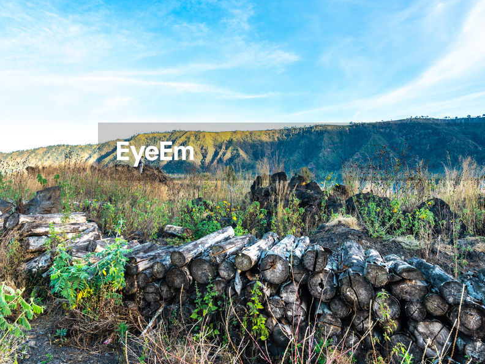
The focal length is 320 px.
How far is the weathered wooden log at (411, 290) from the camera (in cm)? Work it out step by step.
Edge pixels: (390, 290), (427, 290)
True span ≈ 31.2 cm
Span in the image = 427 - 390 = 37 px
Depth = focal length · true span / span in the image = 320 · 31.2 / 37 = 269.8 cm
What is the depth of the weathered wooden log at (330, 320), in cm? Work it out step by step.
Edge pixels: (325, 303), (325, 336)
True span ≈ 29.2 cm
Span in the image = 336 - 303 = 33 px
Depth = focal length · true span / span in the image = 320 · 29.2 / 33 = 283.2 cm
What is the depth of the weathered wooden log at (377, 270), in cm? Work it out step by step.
Edge pixels: (376, 250), (376, 287)
True span ≈ 31.9 cm
Span in the image = 287 - 250 = 37 px
Depth = focal length · true span / span in the image = 320 · 31.9 / 37 = 275.9 cm
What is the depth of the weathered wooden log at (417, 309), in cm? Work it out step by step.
Edge pixels: (404, 310), (426, 310)
True span ≈ 17.8 cm
Span in the image = 426 - 404 = 22 px
Depth = focal length · true span / span in the image = 320 · 17.8 / 22 = 258.9 cm
